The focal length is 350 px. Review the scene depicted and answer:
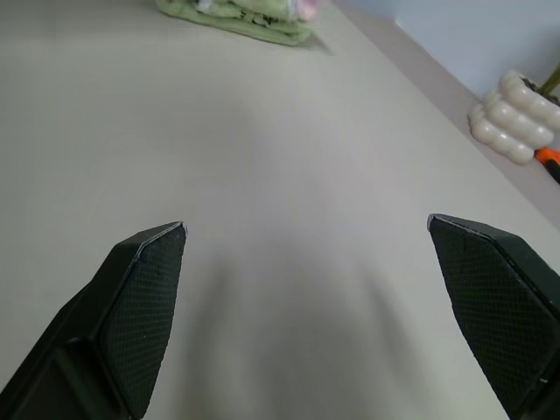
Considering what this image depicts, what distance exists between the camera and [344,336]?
155mm

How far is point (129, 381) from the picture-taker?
0.065 m

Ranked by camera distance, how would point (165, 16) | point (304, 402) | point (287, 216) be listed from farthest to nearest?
point (165, 16) → point (287, 216) → point (304, 402)

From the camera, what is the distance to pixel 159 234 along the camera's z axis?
3.35 inches

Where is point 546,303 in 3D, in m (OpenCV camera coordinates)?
(0.047, 0.016, 0.060)

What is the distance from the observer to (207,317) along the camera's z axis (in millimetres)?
138

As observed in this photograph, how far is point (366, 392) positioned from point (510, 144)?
0.435 meters

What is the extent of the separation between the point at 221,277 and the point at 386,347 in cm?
8.2

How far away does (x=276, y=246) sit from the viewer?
176mm

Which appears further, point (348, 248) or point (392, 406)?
point (348, 248)

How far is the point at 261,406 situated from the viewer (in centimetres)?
12.4

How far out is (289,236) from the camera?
184 millimetres

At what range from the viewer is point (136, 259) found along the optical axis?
0.071 meters

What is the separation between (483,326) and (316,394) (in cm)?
7.9

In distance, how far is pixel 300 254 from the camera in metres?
0.179

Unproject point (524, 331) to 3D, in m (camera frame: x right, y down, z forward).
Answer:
(0.046, 0.022, 0.063)

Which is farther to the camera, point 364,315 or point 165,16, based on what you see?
point 165,16

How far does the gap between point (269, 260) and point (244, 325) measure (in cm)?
3.6

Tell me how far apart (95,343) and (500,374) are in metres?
0.078

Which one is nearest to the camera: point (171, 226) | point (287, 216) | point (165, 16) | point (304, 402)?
point (171, 226)

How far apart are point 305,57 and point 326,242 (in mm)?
267

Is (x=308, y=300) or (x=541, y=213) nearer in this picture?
(x=308, y=300)

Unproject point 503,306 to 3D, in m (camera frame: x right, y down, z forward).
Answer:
(0.046, 0.019, 0.069)
